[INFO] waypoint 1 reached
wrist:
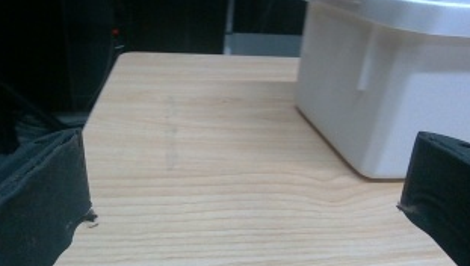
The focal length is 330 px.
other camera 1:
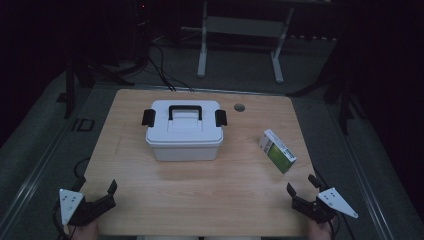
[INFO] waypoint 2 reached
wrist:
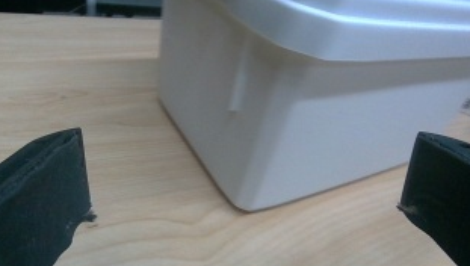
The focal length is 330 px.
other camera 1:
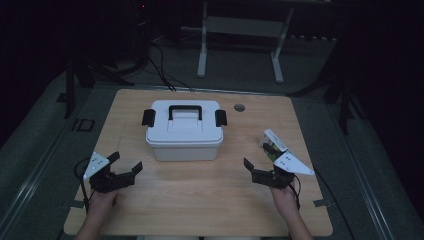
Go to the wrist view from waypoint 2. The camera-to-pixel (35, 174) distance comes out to 0.064 m.
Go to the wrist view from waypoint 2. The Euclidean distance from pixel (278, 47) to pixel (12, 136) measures 0.198 m.
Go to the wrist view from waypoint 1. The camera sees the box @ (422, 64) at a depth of 0.217 m.
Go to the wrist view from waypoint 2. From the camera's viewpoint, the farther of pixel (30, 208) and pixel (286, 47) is pixel (286, 47).
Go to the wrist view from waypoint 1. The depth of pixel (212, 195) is 0.234 m.
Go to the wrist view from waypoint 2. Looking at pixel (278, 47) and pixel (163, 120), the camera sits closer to pixel (278, 47).
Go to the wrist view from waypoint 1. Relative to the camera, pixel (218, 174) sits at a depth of 0.257 m.
